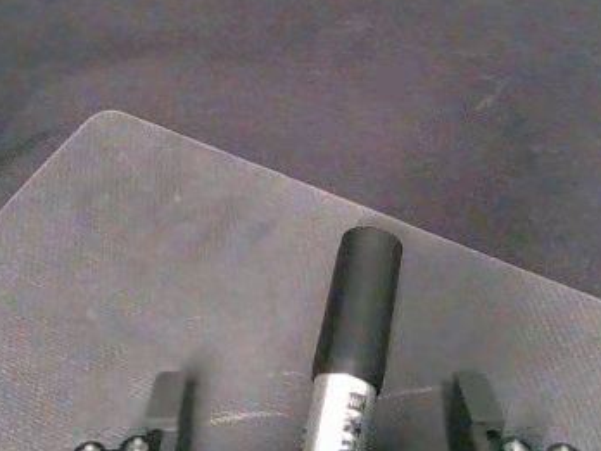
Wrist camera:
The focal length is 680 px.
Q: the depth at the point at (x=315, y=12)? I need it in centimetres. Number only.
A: 28.0
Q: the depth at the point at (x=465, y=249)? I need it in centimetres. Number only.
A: 21.8
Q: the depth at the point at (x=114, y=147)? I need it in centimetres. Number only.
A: 23.9
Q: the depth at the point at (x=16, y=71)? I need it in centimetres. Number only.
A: 26.1
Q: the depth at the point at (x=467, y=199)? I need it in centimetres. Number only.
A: 22.9
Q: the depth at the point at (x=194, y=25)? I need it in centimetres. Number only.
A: 27.6
